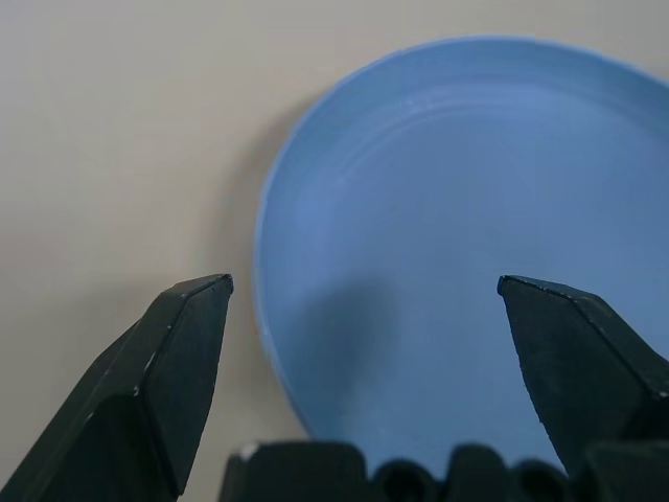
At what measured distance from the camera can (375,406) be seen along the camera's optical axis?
11.9 centimetres

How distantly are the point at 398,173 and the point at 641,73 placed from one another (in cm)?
10.6

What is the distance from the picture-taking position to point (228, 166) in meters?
0.148

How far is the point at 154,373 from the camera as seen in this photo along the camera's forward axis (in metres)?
0.063

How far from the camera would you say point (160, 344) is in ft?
0.219

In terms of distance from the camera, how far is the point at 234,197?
14.4cm

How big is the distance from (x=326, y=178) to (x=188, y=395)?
0.094 meters

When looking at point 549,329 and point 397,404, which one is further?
point 397,404

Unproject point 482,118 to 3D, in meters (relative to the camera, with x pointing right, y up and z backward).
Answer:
(0.059, 0.053, -0.165)

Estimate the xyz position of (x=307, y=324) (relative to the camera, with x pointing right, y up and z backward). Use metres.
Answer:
(-0.008, -0.022, -0.126)

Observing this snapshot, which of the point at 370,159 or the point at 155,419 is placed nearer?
the point at 155,419

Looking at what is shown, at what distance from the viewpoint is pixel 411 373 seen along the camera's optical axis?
0.405 ft

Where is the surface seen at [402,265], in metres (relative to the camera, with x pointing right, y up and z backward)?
(0.023, -0.004, -0.140)

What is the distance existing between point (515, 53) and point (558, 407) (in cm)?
13.9

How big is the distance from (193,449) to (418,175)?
0.384 feet

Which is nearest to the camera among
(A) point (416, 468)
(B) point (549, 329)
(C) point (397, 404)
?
(A) point (416, 468)

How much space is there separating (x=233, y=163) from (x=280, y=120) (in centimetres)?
2.5

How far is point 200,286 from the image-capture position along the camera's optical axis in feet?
0.288

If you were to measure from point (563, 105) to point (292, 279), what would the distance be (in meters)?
0.132

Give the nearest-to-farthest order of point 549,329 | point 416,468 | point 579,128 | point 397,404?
point 416,468
point 549,329
point 397,404
point 579,128

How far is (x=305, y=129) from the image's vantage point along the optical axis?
141 millimetres

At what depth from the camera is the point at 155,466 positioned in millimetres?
66
